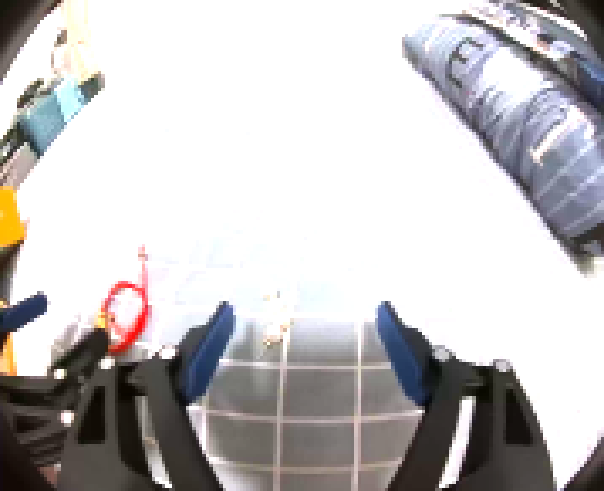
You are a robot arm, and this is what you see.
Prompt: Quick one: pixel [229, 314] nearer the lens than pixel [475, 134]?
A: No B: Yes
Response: B

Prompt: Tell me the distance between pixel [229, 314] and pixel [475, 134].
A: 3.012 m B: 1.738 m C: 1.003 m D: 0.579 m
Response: D

